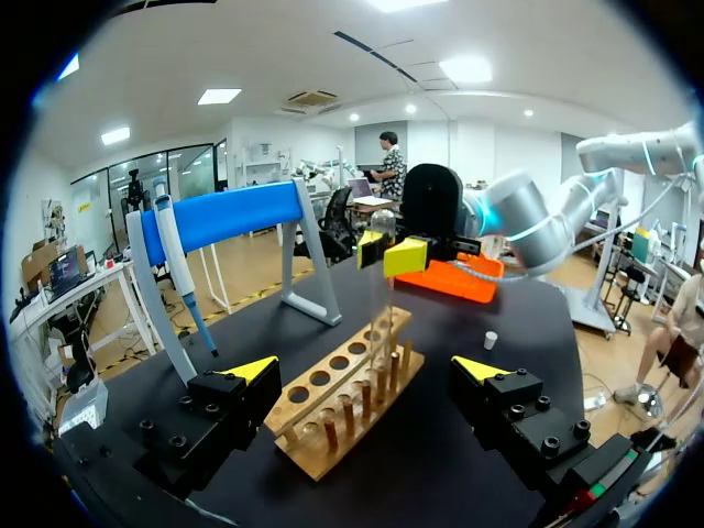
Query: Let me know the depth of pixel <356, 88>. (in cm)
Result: 297.1 cm from the camera.
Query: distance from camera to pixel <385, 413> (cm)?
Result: Roughly 26.5 cm.
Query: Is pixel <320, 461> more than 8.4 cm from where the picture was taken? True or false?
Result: True.
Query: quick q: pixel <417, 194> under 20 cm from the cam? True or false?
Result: False.
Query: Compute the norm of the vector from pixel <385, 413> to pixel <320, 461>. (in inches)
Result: I get 4.3 in.
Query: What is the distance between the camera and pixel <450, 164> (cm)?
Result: I'd say 472.4 cm.
